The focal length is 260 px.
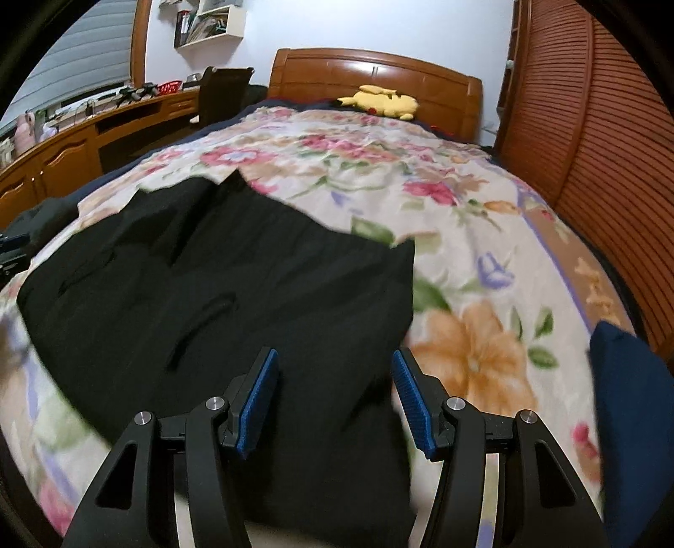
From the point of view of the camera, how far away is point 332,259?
25.1cm

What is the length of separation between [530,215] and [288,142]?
0.716m

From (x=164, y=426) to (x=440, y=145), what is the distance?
130.9 centimetres

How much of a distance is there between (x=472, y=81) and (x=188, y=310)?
192.3cm

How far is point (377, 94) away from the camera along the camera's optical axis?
3.954ft

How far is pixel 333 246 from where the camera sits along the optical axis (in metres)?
0.264

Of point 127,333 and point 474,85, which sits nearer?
point 127,333

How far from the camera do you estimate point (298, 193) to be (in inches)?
16.76

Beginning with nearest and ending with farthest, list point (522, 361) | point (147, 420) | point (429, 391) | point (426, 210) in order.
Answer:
point (147, 420) → point (429, 391) → point (522, 361) → point (426, 210)

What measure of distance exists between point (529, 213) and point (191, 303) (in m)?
0.617

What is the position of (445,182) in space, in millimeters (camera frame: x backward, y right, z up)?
(-561, 265, 251)

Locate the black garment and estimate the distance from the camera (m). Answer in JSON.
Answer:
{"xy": [219, 304], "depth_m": 0.198}

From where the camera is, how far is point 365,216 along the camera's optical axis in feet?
1.256

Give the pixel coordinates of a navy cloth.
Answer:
[632,405]

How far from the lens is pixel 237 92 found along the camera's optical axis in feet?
3.578

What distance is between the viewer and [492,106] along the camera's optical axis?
1.222 metres

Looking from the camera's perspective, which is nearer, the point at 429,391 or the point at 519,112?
the point at 429,391

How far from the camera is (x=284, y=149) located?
661 millimetres

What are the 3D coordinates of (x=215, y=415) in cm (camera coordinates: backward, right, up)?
(-6.9, -3.9, -4.2)
